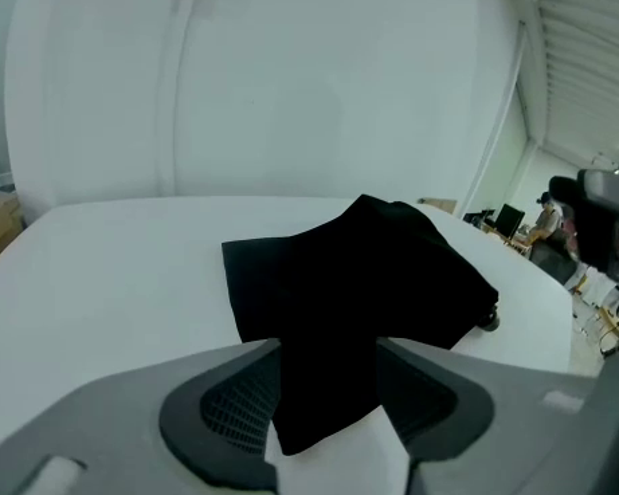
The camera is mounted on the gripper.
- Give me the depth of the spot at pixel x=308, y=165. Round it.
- 55 cm
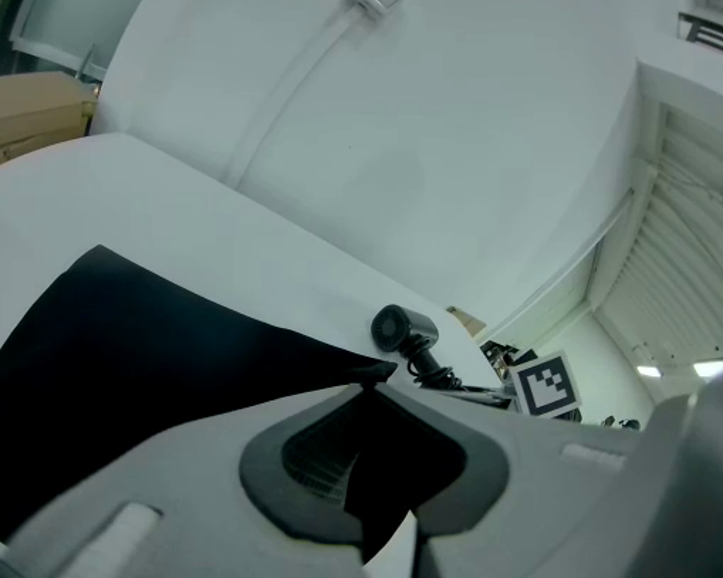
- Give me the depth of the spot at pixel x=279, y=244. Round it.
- 38 cm
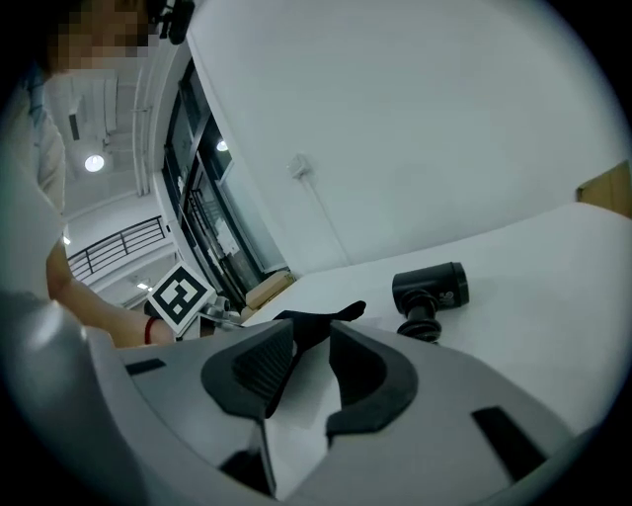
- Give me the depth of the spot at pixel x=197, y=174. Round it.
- 183 cm
